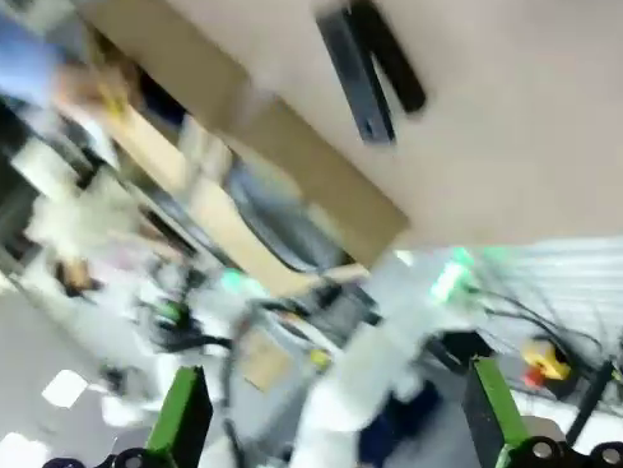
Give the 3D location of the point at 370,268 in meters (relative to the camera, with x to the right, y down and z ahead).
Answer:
(0.068, 0.040, 0.539)

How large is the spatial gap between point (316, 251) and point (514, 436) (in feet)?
1.76

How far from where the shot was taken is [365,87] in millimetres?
332

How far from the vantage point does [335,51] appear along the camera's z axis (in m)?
0.33

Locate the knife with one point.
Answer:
[114,102]

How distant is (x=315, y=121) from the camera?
53.2cm

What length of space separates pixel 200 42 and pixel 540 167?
407 millimetres

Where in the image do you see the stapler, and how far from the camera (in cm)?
(367,64), 32.2 cm

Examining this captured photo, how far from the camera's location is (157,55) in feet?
1.66

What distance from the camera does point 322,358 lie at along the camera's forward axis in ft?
8.72

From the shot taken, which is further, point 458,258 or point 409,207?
point 458,258

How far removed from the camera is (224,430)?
36.23 inches

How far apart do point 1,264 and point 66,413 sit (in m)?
2.27

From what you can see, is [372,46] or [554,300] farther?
[554,300]

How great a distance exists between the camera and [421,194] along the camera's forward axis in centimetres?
50.3

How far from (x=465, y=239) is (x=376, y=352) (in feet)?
1.20

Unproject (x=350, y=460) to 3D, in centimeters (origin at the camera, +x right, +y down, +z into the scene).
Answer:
(7.1, 40.3, 75.9)

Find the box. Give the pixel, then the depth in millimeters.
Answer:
[287, 144], 533 millimeters

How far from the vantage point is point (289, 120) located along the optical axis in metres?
0.54

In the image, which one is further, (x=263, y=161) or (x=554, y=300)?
(x=554, y=300)
